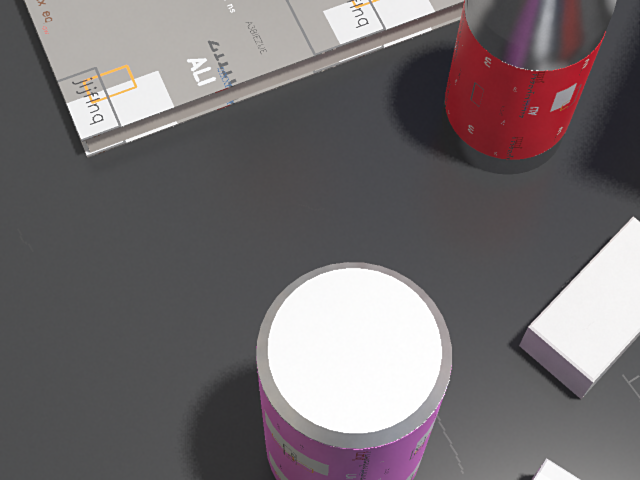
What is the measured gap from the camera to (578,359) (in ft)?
1.67

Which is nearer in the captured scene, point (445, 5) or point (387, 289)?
point (387, 289)

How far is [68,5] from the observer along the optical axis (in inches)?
23.20

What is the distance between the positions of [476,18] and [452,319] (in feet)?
0.45

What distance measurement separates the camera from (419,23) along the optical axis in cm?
59.7

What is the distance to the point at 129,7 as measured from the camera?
589 mm

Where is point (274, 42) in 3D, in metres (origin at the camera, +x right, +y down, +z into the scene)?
(-0.022, -0.094, 0.582)

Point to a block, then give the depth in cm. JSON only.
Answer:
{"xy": [591, 316], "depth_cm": 51.7}

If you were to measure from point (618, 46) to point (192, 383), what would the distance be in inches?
10.49

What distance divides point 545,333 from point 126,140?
0.21 meters

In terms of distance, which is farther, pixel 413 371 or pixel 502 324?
pixel 502 324

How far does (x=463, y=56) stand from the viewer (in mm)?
517

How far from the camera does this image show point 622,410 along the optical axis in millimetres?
527

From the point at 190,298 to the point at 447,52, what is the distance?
0.581 feet

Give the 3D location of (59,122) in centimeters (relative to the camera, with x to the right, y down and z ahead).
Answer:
(-12.4, -5.6, 58.2)

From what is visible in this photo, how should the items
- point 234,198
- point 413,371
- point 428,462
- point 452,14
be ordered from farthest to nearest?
1. point 452,14
2. point 234,198
3. point 428,462
4. point 413,371

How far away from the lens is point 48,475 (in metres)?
0.51

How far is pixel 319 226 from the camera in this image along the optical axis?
1.842 feet
